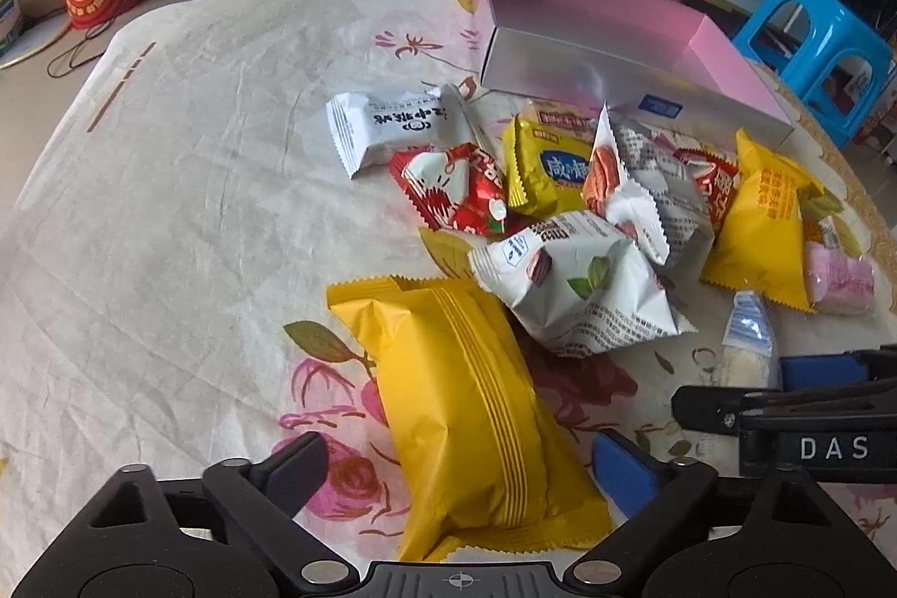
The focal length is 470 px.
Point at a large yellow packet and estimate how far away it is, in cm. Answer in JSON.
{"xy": [495, 476], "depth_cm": 12.3}
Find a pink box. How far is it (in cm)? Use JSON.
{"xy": [616, 43], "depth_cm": 34.1}
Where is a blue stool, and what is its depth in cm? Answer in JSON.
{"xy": [813, 63], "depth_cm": 72.6}
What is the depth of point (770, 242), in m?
0.205
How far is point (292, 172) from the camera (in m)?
0.217
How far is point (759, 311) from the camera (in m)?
0.186
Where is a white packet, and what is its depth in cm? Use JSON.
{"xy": [581, 288], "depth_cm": 15.6}
